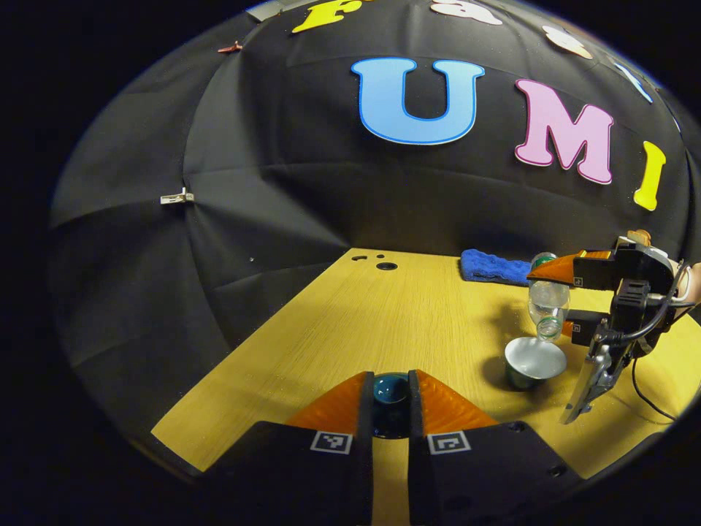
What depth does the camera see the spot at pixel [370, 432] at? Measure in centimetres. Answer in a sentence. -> The spot at pixel [370, 432] sits about 6.4 cm away.
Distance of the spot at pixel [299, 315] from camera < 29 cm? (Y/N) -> N
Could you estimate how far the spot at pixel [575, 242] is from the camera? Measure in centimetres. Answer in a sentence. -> Its depth is about 44.2 cm.
